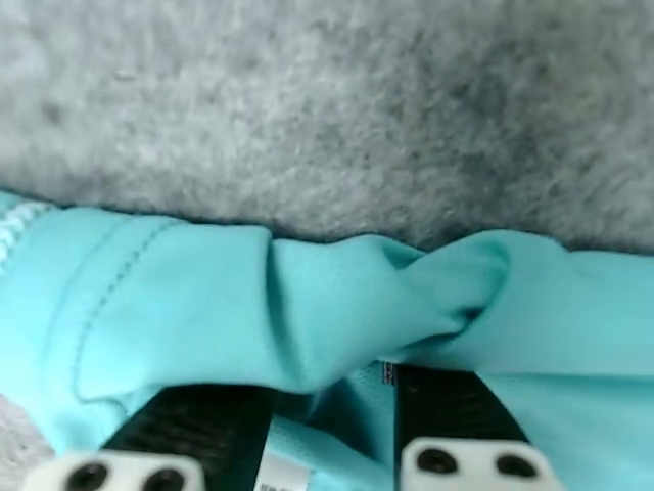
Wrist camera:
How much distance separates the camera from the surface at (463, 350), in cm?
10.2
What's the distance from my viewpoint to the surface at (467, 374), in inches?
3.9
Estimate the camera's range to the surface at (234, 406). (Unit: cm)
9.3
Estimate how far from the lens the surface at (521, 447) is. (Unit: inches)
3.0
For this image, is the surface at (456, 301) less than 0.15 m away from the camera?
yes
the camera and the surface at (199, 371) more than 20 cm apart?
no
